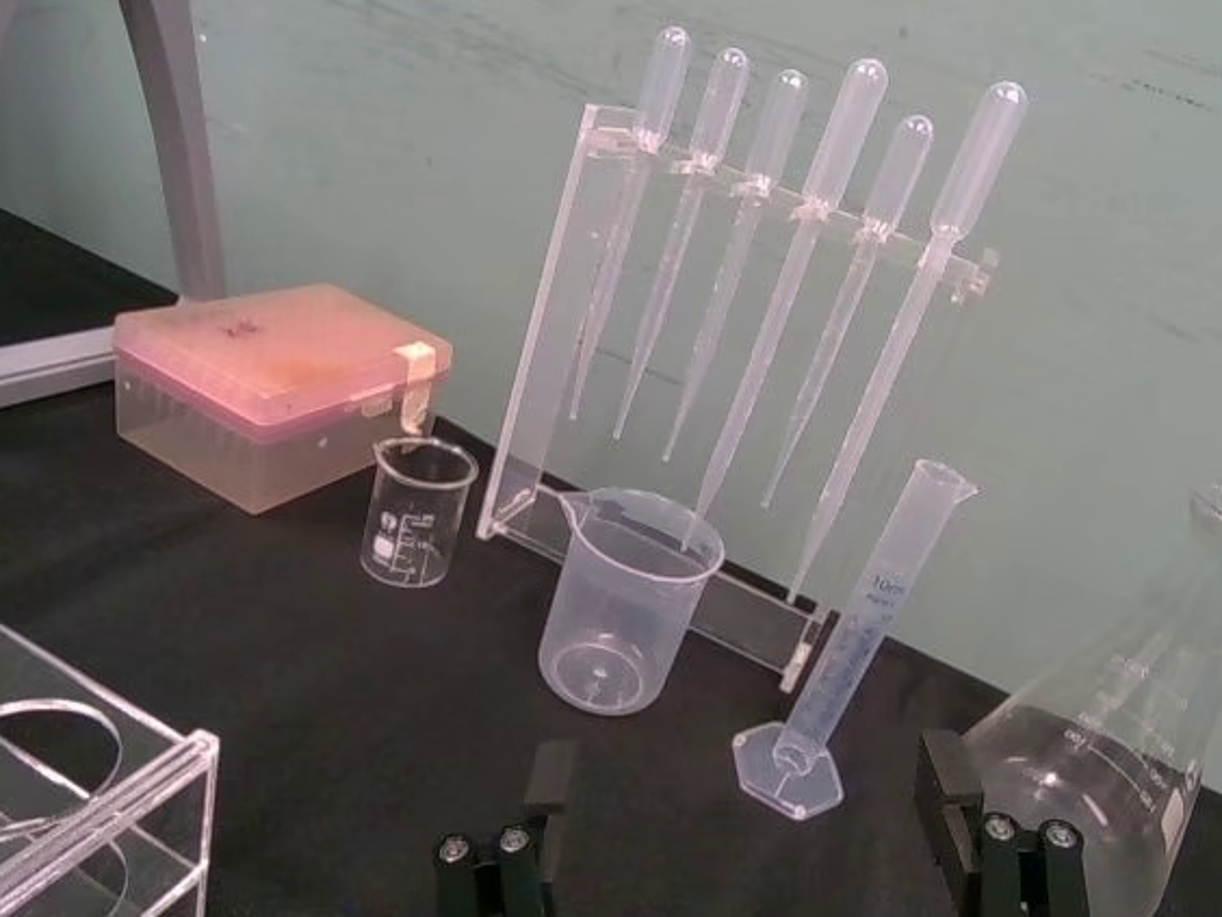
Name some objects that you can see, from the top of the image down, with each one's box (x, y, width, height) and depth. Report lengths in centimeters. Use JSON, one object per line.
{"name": "plastic transfer pipette", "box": [570, 26, 121, 395], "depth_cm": 31.0}
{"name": "plastic transfer pipette", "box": [613, 48, 137, 392], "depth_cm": 30.1}
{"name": "plastic transfer pipette", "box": [696, 59, 192, 457], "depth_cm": 28.3}
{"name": "plastic transfer pipette", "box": [663, 69, 145, 393], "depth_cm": 30.9}
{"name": "plastic transfer pipette", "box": [789, 82, 238, 518], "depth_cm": 29.2}
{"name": "clear acrylic pipette stand", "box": [477, 104, 522, 588], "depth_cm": 39.5}
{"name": "clear acrylic rack", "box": [477, 104, 522, 588], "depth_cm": 33.7}
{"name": "plastic transfer pipette", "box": [763, 115, 169, 392], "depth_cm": 29.5}
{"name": "pink plastic box", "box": [115, 284, 338, 230], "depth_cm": 32.3}
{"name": "clear plastic beaker", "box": [360, 436, 119, 151], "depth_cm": 31.5}
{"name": "plastic transfer pipette", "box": [732, 460, 245, 359], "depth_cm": 30.9}
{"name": "clear plastic beaker", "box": [540, 488, 184, 227], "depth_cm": 30.7}

